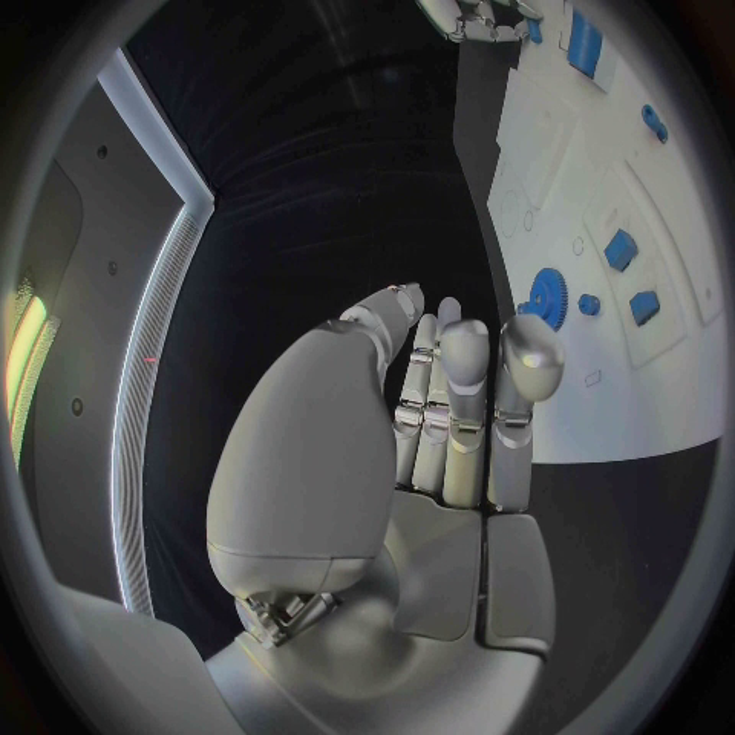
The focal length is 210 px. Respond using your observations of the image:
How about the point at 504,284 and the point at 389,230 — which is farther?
the point at 389,230

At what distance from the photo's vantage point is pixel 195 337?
2.811 feet

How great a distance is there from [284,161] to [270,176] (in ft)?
0.380

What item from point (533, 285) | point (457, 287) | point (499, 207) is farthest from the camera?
point (457, 287)

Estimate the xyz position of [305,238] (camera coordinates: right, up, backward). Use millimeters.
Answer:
(-295, 470, -846)

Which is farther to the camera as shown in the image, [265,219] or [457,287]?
[265,219]

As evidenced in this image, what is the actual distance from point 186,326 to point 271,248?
0.630m

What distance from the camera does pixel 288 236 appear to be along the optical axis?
869 mm

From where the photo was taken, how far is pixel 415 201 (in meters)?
0.778

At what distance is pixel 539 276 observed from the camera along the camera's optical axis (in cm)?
18.4

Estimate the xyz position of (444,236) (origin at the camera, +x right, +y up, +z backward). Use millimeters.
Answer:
(288, 412, -724)

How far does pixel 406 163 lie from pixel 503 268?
2.824 ft

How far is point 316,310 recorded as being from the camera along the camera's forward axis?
0.755 metres

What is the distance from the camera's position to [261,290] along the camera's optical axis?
32.68 inches

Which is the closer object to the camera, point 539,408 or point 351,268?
point 539,408

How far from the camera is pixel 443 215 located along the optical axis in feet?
2.439

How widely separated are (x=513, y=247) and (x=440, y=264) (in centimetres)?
48.3

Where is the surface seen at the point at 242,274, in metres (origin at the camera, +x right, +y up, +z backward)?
(-0.634, 0.370, -0.878)

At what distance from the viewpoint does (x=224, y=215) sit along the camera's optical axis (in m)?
1.052

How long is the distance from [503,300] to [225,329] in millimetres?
1033

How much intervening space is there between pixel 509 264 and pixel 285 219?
3.341 ft

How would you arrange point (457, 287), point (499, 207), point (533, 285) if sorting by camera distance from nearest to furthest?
point (533, 285), point (499, 207), point (457, 287)

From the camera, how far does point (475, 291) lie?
662 millimetres
